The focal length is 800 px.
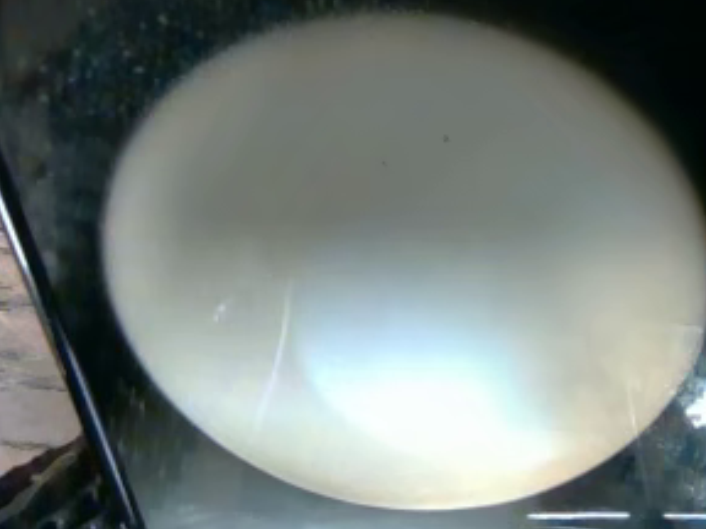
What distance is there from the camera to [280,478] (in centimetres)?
9.2

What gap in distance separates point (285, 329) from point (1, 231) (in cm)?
3.1

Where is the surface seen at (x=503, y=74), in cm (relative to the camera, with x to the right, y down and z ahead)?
(1.3, -1.6, 6.5)

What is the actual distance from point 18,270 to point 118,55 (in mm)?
30

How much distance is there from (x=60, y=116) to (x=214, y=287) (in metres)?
0.020

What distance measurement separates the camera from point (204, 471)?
0.308ft

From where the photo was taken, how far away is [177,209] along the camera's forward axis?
0.076 metres

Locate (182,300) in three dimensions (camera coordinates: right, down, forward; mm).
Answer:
(-16, 3, 82)

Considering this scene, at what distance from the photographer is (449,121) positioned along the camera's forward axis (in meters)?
0.068

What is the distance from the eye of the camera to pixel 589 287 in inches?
2.89

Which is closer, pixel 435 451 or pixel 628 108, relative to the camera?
pixel 628 108

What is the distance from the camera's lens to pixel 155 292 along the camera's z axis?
3.22 inches

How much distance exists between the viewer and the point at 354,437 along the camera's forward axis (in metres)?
0.087

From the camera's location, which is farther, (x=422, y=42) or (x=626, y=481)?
(x=626, y=481)

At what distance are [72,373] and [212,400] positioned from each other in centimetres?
1.5

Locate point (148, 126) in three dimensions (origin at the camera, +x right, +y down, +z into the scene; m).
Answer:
(-0.017, -0.012, 0.073)

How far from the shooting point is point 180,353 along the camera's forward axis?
85 millimetres

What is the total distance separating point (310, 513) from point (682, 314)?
0.048 m

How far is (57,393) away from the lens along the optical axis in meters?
0.099
